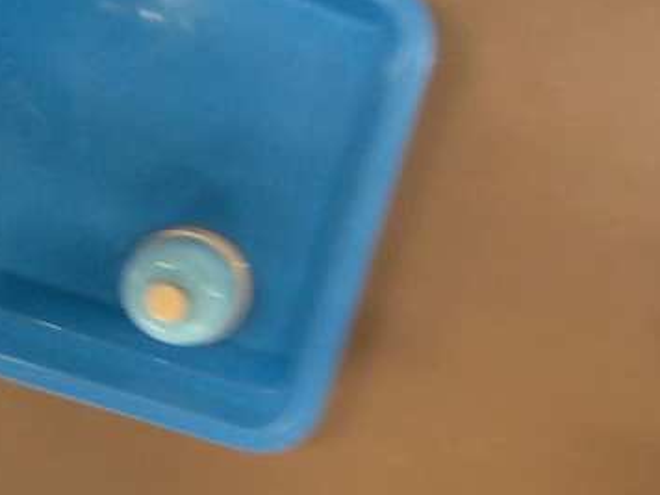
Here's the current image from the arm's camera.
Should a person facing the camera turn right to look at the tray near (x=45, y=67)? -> Yes
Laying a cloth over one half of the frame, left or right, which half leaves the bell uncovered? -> Right
